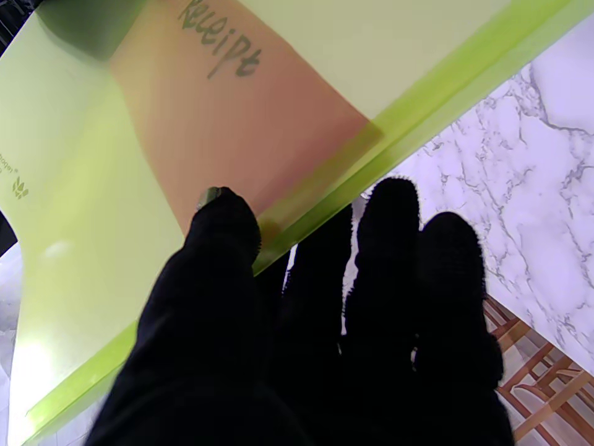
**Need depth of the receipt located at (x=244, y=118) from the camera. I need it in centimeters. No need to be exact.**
16 cm

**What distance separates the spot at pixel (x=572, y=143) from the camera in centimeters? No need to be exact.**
23 cm

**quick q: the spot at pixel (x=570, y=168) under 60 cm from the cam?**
yes

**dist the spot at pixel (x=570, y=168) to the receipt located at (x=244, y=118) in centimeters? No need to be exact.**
23 cm

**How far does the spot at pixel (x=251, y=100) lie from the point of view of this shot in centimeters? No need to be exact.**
16 cm

